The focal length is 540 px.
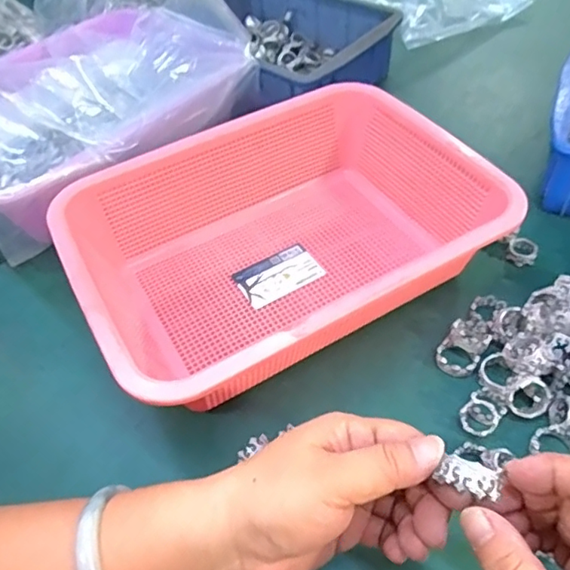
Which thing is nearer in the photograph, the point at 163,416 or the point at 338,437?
the point at 338,437

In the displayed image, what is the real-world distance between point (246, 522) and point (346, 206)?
12.83 inches

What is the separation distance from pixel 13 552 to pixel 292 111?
381 mm

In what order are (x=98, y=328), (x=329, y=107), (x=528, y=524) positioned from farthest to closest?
(x=329, y=107)
(x=98, y=328)
(x=528, y=524)

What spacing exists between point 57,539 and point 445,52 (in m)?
0.656

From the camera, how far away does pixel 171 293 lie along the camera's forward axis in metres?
0.440

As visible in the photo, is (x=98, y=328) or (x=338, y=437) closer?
(x=338, y=437)

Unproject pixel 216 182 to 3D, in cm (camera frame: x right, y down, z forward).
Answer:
(-6.0, -9.0, 47.0)

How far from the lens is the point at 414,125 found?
0.442m

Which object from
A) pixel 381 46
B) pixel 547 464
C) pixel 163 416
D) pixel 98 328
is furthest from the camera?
pixel 381 46

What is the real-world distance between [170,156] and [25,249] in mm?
149

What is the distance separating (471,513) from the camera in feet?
0.738

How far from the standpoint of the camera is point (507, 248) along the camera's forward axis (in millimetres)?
439

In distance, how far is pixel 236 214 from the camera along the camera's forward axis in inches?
19.31

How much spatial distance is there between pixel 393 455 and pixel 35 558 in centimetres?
16.9

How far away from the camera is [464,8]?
27.33 inches

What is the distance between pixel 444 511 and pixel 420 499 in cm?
1.4

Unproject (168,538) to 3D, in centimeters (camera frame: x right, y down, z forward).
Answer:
(-5.1, 11.2, 23.6)

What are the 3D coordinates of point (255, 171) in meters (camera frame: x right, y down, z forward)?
(-0.026, -0.103, 0.484)

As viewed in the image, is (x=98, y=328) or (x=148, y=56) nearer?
(x=98, y=328)

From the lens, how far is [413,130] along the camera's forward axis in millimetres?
444

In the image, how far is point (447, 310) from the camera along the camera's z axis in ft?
1.368

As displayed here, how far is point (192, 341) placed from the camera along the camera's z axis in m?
0.407
